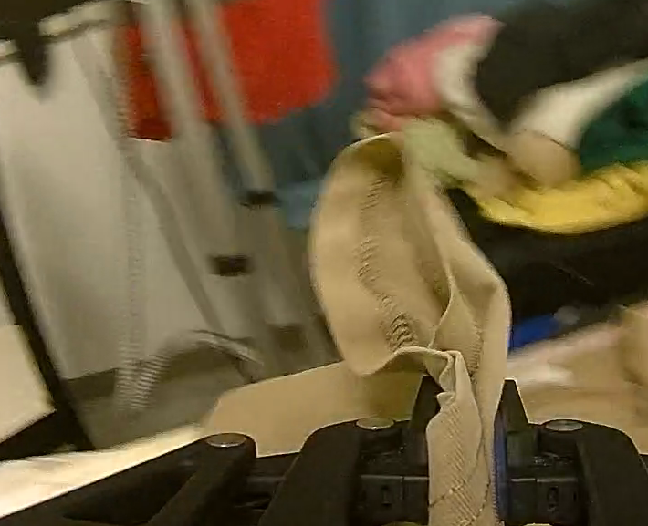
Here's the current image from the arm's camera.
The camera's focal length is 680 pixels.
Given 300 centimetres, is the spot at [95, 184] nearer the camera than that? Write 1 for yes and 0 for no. 1
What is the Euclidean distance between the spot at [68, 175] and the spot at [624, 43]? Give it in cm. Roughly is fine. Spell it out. One hundred twenty-four centimetres
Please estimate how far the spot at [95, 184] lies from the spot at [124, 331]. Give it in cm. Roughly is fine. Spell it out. Thirty-eight centimetres
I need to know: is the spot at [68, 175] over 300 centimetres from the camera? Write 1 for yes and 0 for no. 0
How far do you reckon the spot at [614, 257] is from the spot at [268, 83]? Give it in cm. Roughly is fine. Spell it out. Fifty-four centimetres
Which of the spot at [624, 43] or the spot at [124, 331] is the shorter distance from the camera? The spot at [624, 43]
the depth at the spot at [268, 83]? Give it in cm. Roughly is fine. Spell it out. Ninety-seven centimetres
